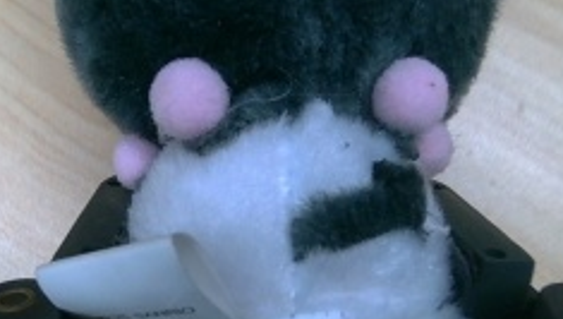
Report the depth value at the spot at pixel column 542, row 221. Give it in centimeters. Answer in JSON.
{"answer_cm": 14.9}

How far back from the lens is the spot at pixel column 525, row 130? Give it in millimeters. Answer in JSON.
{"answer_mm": 151}

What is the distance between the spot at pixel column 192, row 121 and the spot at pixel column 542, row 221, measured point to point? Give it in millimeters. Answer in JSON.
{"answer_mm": 122}

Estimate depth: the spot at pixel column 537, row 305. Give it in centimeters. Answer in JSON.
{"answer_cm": 7.6}

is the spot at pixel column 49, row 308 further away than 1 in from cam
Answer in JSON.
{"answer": true}

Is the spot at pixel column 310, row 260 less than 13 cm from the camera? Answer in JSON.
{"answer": true}

